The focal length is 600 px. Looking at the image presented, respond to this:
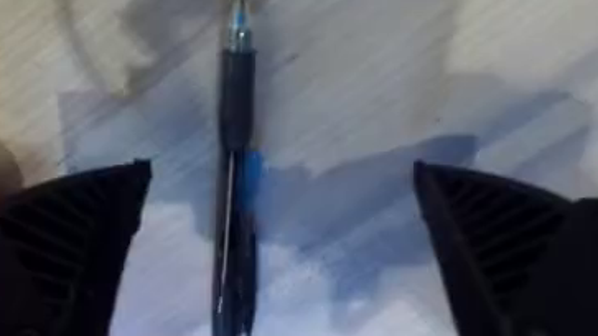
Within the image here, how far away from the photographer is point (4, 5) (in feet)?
0.64

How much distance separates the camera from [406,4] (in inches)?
7.75

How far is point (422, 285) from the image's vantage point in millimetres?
244

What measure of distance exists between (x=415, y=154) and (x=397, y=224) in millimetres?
30

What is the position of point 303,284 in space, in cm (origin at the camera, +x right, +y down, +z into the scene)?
(0.2, 4.6, 24.4)

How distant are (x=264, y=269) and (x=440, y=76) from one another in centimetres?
10.0

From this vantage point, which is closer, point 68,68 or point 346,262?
point 68,68

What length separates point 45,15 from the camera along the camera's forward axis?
19.8 cm

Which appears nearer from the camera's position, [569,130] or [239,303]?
[569,130]

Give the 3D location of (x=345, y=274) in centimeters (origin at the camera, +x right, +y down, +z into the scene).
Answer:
(1.8, 4.2, 24.2)

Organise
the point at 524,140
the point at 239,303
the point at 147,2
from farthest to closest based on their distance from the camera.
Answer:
the point at 239,303
the point at 524,140
the point at 147,2

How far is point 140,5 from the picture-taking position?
0.20 m

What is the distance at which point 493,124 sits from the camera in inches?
8.46

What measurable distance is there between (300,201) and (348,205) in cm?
1.8

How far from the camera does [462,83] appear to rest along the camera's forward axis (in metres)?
0.21

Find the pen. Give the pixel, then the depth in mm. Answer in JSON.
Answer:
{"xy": [233, 198], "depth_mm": 219}

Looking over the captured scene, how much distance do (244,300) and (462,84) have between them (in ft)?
0.38

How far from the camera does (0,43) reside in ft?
0.66
